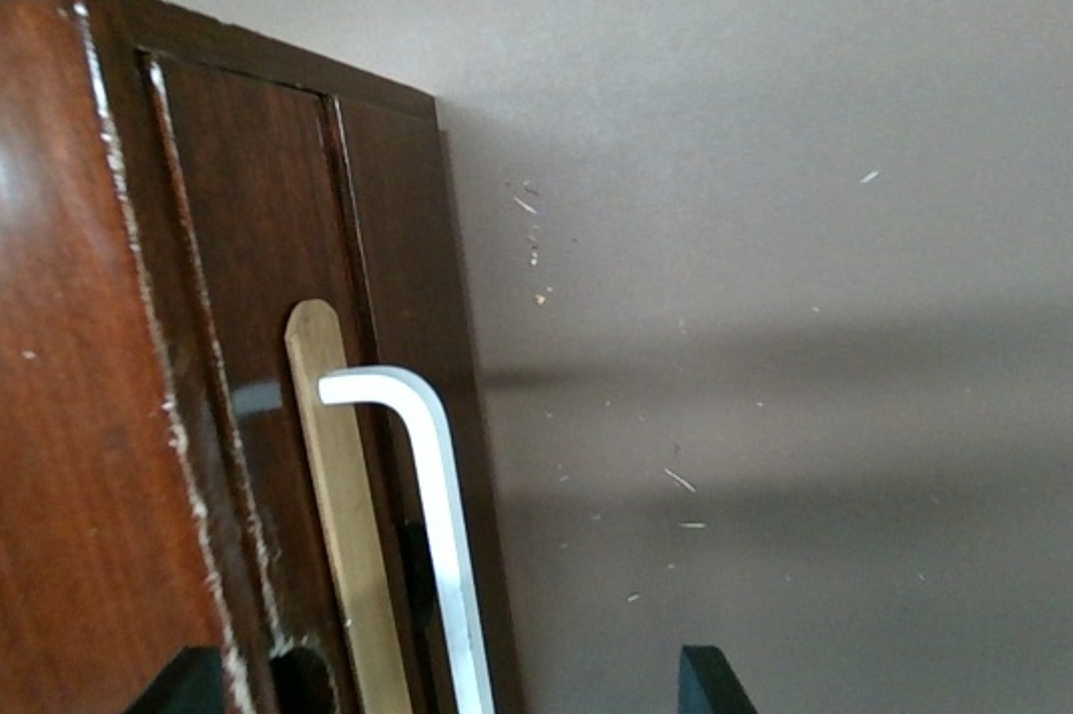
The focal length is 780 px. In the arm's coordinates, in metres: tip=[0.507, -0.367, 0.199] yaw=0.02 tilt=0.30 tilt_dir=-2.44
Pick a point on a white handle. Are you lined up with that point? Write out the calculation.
White handle: pixel (440, 536)
Spot straight below the gripper: (581, 397)
Offset right in the picture ~ -0.016 m
Offset up in the picture ~ 0.008 m (as if seen from straight overhead; perspective puts the point's pixel below the landing spot)
Picture right, in the arm's axes = (cos(yaw), sin(yaw)) = (cos(0.02), sin(0.02)) = (1.000, 0.020)
Picture up, in the arm's axes = (-sin(yaw), cos(yaw)) = (-0.020, 1.000)
Move = offset right * picture right + offset up * picture up = -0.016 * (1.000, 0.020) + 0.008 * (-0.020, 1.000) = (-0.016, 0.008) m
Target = tip + move = (0.507, -0.367) + (-0.016, 0.008) = (0.491, -0.359) m
Distance to move = sqrt((-0.016)**2 + 0.008**2) = 0.018 m
Lined up (within 0.02 m)? 0.018 < 0.02, so yes
